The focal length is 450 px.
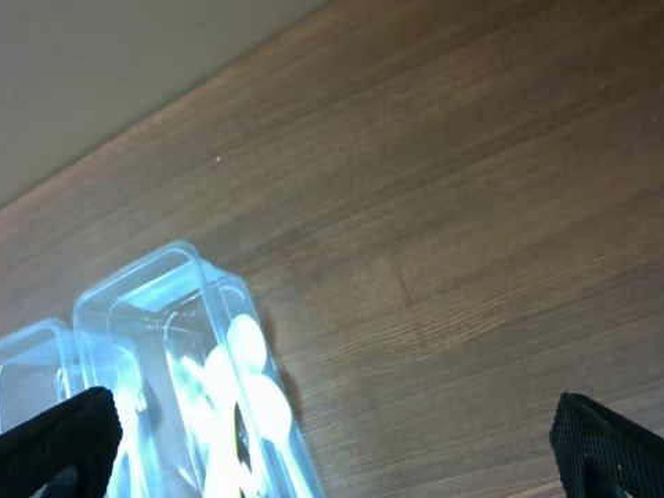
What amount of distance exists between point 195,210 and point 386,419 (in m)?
0.292

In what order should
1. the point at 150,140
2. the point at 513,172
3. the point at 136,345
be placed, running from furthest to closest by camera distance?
the point at 150,140 → the point at 136,345 → the point at 513,172

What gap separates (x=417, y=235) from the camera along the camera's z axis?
411 millimetres

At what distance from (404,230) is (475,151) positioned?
0.319 ft

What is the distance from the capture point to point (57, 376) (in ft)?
1.632

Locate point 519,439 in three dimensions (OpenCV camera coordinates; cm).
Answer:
(14.7, 14.9, 34.9)

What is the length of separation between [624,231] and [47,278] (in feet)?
1.984

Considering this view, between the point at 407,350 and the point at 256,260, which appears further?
the point at 256,260

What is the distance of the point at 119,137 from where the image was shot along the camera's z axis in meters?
0.550

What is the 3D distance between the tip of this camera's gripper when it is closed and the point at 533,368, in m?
0.314

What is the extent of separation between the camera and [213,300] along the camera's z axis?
1.453 ft

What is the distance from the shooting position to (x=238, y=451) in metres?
0.415

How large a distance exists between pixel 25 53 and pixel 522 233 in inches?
19.31

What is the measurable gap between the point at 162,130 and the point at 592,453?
1.785 feet

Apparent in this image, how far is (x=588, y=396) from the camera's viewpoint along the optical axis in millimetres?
341

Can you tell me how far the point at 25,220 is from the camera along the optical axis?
0.567m

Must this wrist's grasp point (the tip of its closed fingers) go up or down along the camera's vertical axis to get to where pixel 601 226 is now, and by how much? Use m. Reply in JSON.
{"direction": "up", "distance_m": 0.053}

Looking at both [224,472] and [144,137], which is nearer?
[224,472]

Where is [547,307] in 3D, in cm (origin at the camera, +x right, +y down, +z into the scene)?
(17.6, 4.8, 36.4)

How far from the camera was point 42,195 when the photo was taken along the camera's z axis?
0.568 m

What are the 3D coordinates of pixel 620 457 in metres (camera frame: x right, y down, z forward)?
(0.047, 0.034, 0.073)

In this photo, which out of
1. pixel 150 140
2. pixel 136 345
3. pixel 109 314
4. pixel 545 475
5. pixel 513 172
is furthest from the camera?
pixel 150 140

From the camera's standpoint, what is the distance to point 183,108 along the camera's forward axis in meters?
0.529

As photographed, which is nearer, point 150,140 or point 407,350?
point 407,350

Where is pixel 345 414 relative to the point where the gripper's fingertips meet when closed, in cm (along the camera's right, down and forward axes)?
(1.1, 11.1, 30.0)

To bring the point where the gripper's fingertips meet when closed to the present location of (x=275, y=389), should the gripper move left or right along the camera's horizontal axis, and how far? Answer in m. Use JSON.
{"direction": "left", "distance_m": 0.052}

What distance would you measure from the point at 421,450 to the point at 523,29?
1.296ft
